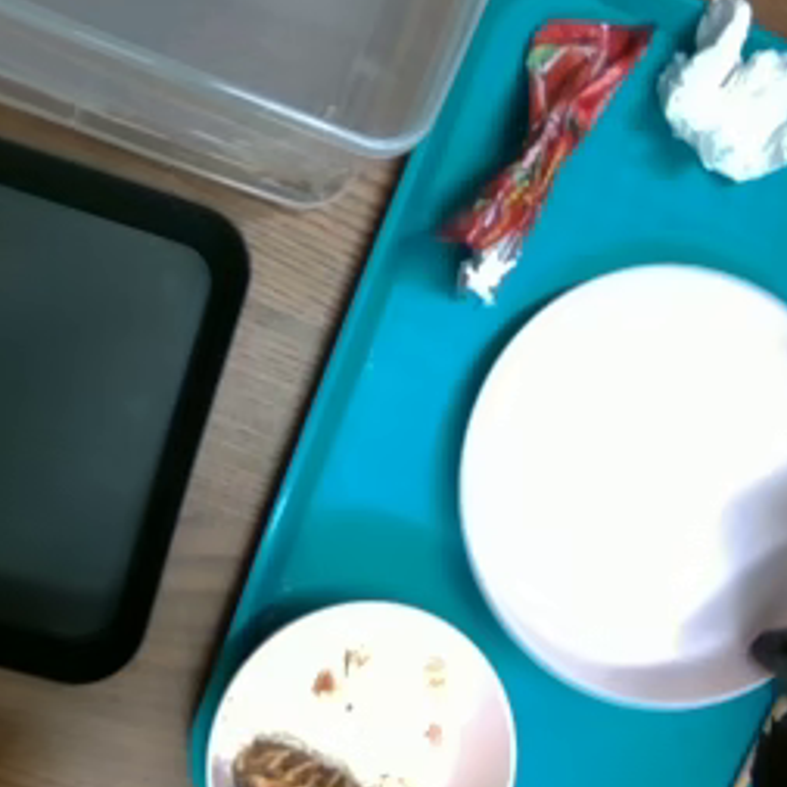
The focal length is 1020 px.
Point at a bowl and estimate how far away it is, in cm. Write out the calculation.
Position in the image: (346, 723)
Endpoints: (209, 760), (514, 760)
Apparent span = 514 - 209 = 305 px
True span: about 12.0 cm
Depth = focal length * true span / apparent span = 1020 * 12.0 / 305 = 40.1 cm
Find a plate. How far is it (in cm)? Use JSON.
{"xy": [664, 455], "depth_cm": 44.9}
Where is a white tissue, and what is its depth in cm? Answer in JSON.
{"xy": [741, 101], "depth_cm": 42.8}
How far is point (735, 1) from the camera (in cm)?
42.1
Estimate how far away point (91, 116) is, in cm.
40.6
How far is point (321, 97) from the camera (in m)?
0.428
